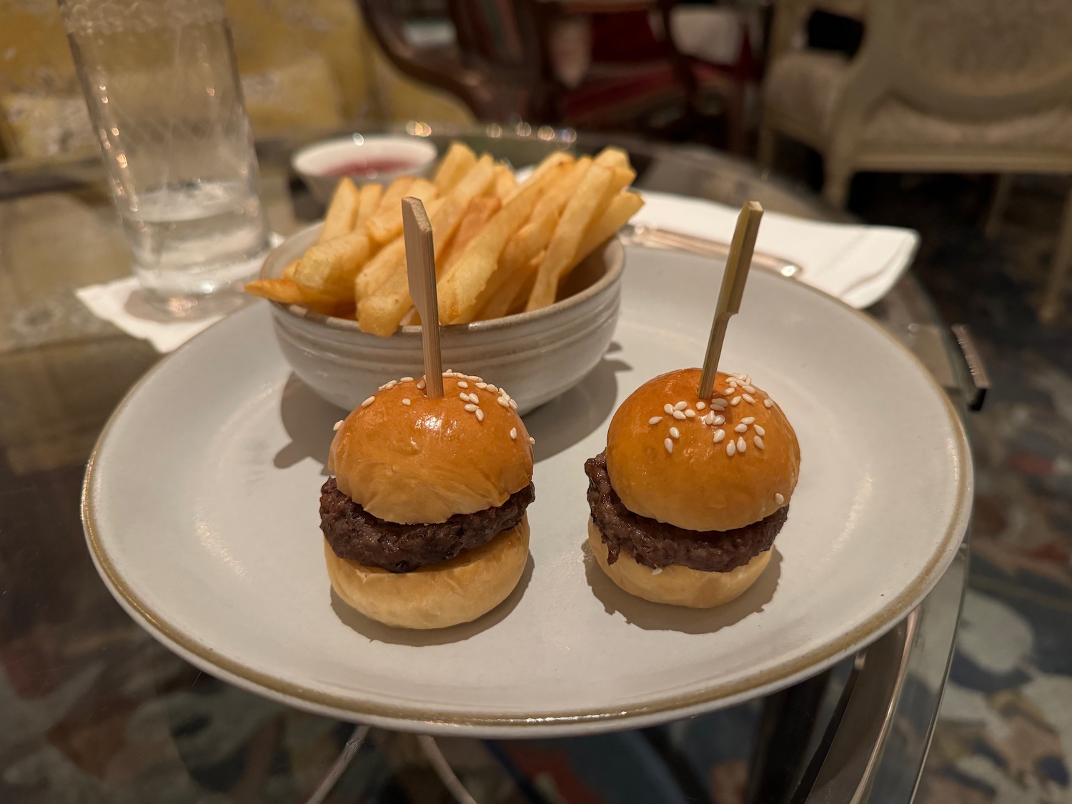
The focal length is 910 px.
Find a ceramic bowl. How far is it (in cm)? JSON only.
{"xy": [467, 346], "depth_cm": 29.3}
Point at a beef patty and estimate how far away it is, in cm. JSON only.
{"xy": [413, 537], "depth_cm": 24.8}
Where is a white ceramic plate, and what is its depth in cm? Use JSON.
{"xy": [566, 622], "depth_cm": 25.6}
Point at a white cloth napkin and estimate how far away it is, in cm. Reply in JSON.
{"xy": [800, 244], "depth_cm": 42.7}
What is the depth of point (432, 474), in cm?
24.6
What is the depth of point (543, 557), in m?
0.278
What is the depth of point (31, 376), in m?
0.392
